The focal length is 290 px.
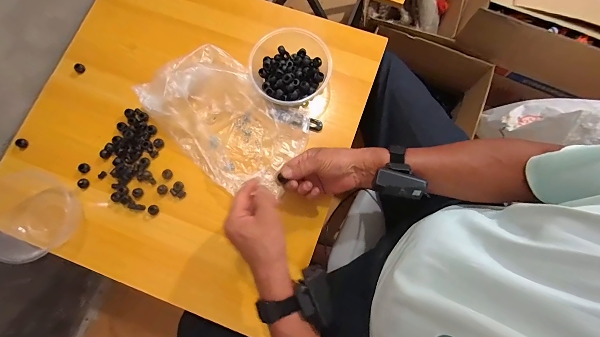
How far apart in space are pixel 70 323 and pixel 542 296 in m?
1.215

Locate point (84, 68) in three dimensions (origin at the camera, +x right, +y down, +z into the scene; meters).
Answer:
(-0.423, -0.197, 0.568)

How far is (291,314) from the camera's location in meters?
0.361

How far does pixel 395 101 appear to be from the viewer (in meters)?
0.582

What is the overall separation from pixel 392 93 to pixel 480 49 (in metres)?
0.464

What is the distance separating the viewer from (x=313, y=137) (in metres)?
0.533

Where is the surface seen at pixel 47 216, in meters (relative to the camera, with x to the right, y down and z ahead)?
(-0.446, 0.085, 0.512)

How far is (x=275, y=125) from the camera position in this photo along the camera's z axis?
525 millimetres

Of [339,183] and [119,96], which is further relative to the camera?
[119,96]

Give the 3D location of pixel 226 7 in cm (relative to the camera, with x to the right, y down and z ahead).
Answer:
(-15.1, -33.1, 59.6)

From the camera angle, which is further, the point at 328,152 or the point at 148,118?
the point at 148,118

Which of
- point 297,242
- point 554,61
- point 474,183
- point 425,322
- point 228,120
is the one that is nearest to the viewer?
point 425,322

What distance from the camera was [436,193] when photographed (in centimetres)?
43.3

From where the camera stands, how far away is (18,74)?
0.516m

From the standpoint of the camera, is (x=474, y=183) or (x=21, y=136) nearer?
(x=474, y=183)

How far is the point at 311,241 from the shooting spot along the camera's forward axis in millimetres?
496

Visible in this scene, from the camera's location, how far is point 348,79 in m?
0.558

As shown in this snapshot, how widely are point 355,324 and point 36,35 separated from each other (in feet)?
2.668

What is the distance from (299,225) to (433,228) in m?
0.212

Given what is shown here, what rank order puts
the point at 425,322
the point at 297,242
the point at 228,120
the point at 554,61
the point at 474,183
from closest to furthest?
the point at 425,322
the point at 474,183
the point at 297,242
the point at 228,120
the point at 554,61

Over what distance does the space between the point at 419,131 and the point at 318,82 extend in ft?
0.724

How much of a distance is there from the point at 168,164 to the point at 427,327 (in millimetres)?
470

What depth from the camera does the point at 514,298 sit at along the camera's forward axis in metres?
0.221
